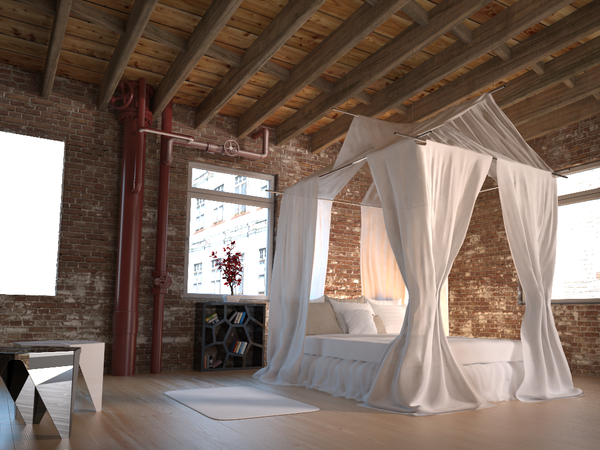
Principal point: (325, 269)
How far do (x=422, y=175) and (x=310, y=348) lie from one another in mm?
2166

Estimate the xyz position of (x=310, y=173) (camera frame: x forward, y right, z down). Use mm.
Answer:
(7634, -235, -1426)

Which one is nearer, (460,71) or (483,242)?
(460,71)

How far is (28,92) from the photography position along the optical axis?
571 cm

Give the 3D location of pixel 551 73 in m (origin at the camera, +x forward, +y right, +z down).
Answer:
(5.67, 2.46, -2.15)

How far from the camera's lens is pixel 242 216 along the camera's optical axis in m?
7.11

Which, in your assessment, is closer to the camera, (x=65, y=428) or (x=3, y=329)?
(x=65, y=428)

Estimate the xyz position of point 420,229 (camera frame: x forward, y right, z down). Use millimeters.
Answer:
(3996, 731, -312)

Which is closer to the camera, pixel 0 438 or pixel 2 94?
pixel 0 438

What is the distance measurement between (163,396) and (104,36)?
11.7 ft

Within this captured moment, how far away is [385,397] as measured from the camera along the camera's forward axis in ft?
13.0

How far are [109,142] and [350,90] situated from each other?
291 cm

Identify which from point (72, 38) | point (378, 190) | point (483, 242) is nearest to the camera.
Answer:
point (378, 190)

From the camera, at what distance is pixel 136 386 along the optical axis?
4.96 m

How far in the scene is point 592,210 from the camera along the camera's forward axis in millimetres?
6551

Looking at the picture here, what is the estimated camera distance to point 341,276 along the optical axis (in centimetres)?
782

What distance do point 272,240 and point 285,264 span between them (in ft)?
5.77

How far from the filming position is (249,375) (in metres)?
5.99

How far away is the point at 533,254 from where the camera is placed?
471 centimetres

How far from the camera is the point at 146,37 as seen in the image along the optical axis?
5.15 metres

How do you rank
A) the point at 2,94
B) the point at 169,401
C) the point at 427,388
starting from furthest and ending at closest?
the point at 2,94, the point at 169,401, the point at 427,388

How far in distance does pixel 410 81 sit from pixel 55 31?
3.59m

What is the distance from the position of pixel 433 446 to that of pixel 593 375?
4424mm
